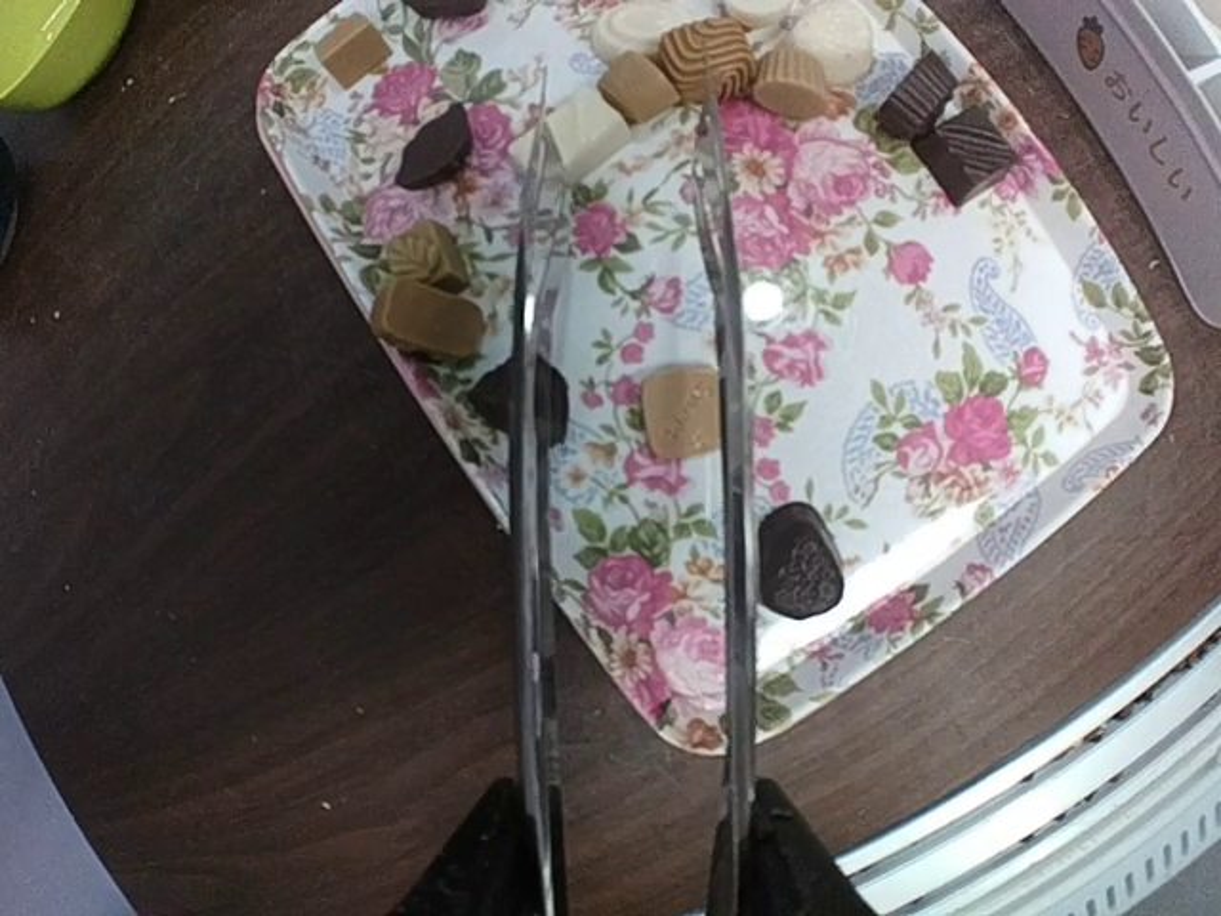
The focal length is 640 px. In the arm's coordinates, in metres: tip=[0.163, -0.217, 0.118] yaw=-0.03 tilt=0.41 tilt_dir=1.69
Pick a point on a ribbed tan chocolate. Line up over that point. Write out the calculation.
Ribbed tan chocolate: at (706, 46)
Spot straight below the gripper: (656, 640)
Offset right in the picture ≈ 0.017 m
Offset up in the picture ≈ 0.179 m
Picture right, in the arm's axes = (cos(yaw), sin(yaw)) = (cos(-0.03), sin(-0.03)) = (1.000, -0.030)
Picture up, in the arm's axes = (-sin(yaw), cos(yaw)) = (0.030, 1.000)
Move = offset right × picture right + offset up × picture up = 0.017 × (1.000, -0.030) + 0.179 × (0.030, 1.000) = (0.022, 0.178) m
Target = tip + move = (0.163, -0.217) + (0.022, 0.178) = (0.185, -0.039) m
Length of the move = √(0.022² + 0.178²) = 0.179 m
Lined up before moving (within 0.02 m)? 0.179 ≥ 0.02, so no
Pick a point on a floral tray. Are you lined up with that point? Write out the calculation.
Floral tray: at (960, 371)
Spot straight below the gripper: (656, 640)
Offset right in the picture ≈ 0.096 m
Offset up in the picture ≈ 0.085 m
Picture right, in the arm's axes = (cos(yaw), sin(yaw)) = (cos(-0.03), sin(-0.03)) = (1.000, -0.030)
Picture up, in the arm's axes = (-sin(yaw), cos(yaw)) = (0.030, 1.000)
Move = offset right × picture right + offset up × picture up = 0.096 × (1.000, -0.030) + 0.085 × (0.030, 1.000) = (0.099, 0.082) m
Target = tip + move = (0.163, -0.217) + (0.099, 0.082) = (0.262, -0.135) m
Length of the move = √(0.099² + 0.082²) = 0.129 m
Lined up (within 0.02 m)? 0.129 ≥ 0.02, so no
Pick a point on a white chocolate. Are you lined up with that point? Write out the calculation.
White chocolate: at (832, 33)
Spot straight below the gripper: (656, 640)
Offset right in the picture ≈ 0.058 m
Offset up in the picture ≈ 0.194 m
Picture right, in the arm's axes = (cos(yaw), sin(yaw)) = (cos(-0.03), sin(-0.03)) = (1.000, -0.030)
Picture up, in the arm's axes = (-sin(yaw), cos(yaw)) = (0.030, 1.000)
Move = offset right × picture right + offset up × picture up = 0.058 × (1.000, -0.030) + 0.194 × (0.030, 1.000) = (0.064, 0.192) m
Target = tip + move = (0.163, -0.217) + (0.064, 0.192) = (0.227, -0.025) m
Length of the move = √(0.064² + 0.192²) = 0.202 m
Lined up (within 0.02 m)? 0.202 ≥ 0.02, so no
